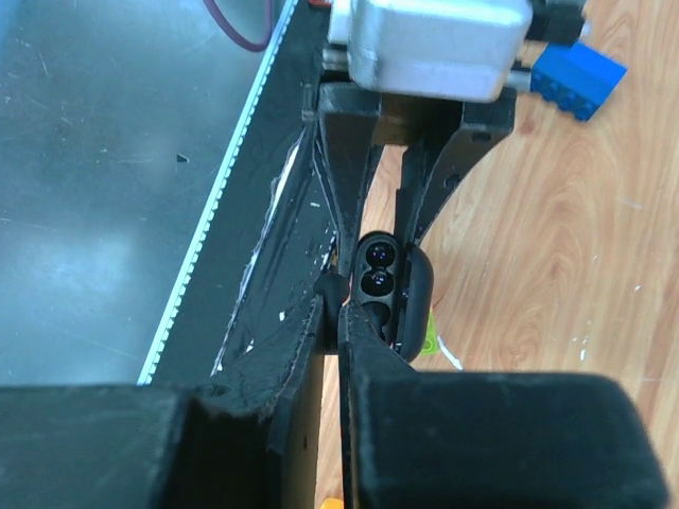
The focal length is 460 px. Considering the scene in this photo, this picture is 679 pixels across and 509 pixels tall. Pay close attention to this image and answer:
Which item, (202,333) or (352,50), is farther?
(202,333)

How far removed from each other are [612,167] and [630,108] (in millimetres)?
54

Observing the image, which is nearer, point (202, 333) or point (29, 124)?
point (202, 333)

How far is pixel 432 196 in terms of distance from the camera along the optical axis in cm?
20.7

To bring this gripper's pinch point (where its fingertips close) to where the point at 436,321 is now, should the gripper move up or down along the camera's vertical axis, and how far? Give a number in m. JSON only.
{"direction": "down", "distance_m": 0.040}

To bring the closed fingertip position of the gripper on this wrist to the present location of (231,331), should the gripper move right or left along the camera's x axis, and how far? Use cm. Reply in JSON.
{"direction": "left", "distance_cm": 9.5}

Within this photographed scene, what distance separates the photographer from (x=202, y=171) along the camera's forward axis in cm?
43.9

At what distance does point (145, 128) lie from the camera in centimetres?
45.6

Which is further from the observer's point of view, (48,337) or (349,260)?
(48,337)

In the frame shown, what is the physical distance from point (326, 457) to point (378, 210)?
0.31 metres

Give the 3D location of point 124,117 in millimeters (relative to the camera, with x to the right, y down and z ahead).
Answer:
(-217, -139, 462)

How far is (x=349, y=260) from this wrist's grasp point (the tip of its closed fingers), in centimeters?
8.5

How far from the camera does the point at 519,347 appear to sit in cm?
37.1

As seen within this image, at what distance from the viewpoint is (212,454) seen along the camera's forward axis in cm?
4.2

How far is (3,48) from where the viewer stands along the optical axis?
0.50 meters

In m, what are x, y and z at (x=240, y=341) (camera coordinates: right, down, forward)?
(-0.089, 0.079, 0.413)

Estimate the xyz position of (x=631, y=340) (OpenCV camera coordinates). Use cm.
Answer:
(23.5, 6.9, 35.7)

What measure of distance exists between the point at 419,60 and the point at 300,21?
378 millimetres

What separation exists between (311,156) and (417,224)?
23.0cm

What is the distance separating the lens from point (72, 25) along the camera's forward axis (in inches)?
19.25

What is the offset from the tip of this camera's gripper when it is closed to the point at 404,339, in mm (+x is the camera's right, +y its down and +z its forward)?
(34, 24, 70)

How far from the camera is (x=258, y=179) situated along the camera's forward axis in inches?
16.85

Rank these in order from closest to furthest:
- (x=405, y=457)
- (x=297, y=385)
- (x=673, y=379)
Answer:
(x=405, y=457) < (x=297, y=385) < (x=673, y=379)

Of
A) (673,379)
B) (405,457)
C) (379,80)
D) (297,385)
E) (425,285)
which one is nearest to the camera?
(405,457)

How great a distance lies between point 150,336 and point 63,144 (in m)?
0.22

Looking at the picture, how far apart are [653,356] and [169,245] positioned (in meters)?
0.43

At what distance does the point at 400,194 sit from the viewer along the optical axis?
0.816ft
